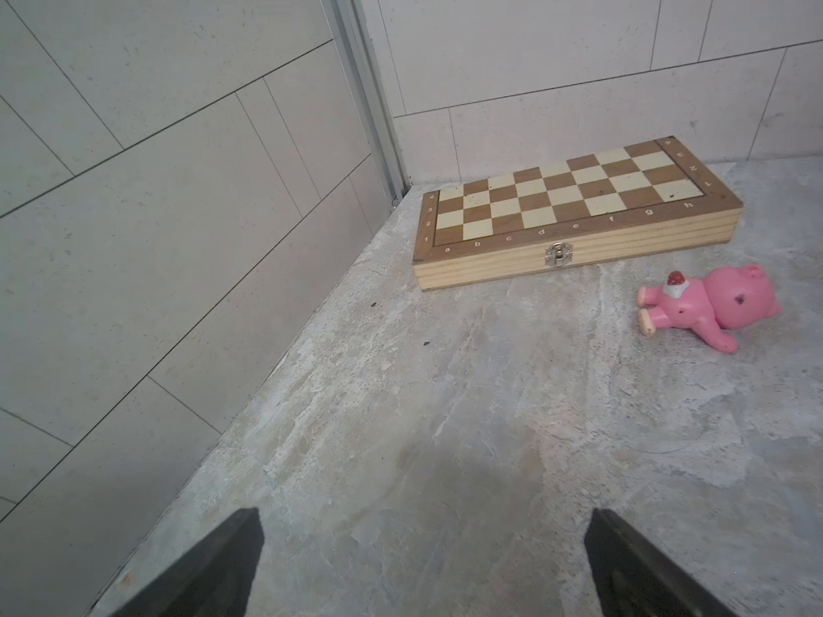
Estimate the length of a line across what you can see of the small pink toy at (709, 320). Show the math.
Actual size ≈ 3.9 cm
Edges: (706, 276), (712, 346)
Size in the image = √((712 - 706)² + (346 - 276)²) = 70 px
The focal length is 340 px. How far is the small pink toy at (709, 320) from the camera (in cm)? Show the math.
Depth = focal length × actual size / size in the image = 340 × 3.9 / 70 = 18.9 cm
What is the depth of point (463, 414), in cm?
22.4
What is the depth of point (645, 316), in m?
0.218
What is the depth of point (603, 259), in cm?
27.6
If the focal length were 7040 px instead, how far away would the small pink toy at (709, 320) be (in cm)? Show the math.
Depth = focal length × actual size / size in the image = 7040 × 3.9 / 70 = 392.2 cm
